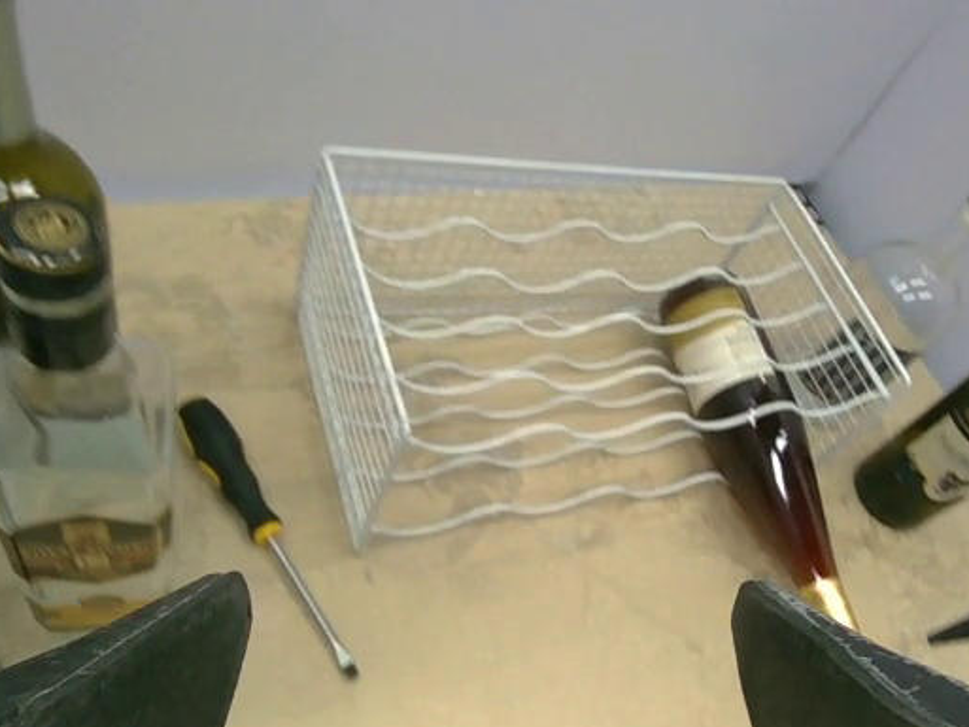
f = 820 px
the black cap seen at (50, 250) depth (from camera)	23 cm
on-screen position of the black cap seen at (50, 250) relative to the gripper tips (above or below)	above
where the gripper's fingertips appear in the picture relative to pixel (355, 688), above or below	above
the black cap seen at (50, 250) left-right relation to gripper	left
